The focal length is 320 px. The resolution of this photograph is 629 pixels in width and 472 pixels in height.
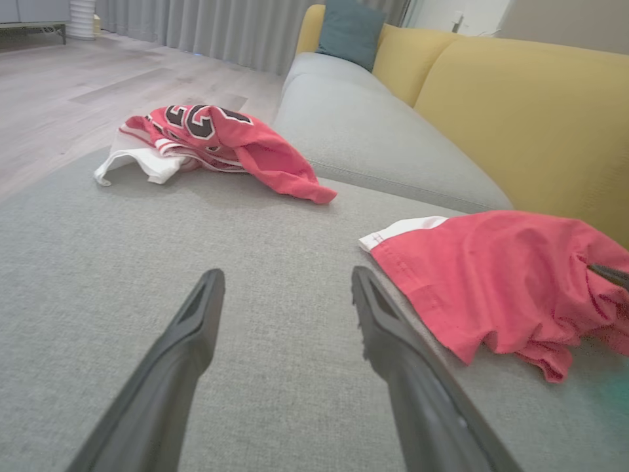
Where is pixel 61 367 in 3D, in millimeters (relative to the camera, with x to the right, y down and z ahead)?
(-140, 73, 159)

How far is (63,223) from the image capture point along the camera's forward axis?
24.8 centimetres

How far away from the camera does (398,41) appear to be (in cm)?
209.3

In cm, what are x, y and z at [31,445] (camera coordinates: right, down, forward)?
(-13.5, 10.0, 13.1)

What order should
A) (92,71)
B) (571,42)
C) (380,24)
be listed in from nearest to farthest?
(571,42), (92,71), (380,24)

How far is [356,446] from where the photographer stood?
6.82 inches

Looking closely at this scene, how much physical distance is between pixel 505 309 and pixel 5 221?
1.347 ft

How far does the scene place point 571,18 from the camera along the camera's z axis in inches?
47.15

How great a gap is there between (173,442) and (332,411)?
143mm

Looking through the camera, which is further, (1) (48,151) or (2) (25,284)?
(1) (48,151)

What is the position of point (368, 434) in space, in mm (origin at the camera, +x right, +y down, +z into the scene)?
(31, 114, 180)

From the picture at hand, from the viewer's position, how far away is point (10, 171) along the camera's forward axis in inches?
34.02

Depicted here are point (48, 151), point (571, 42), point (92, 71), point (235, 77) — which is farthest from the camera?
point (235, 77)

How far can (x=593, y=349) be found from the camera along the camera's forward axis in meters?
0.29

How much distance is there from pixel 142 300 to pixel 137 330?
24 millimetres

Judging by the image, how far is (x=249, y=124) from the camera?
324 mm

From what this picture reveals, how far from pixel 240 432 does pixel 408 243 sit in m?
0.21

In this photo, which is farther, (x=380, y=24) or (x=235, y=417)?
(x=380, y=24)

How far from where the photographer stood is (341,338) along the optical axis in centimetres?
22.4

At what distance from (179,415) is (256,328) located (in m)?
0.15

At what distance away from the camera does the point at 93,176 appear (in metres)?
0.32

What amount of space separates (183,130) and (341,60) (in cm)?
241.8

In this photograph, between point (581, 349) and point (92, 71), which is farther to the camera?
point (92, 71)
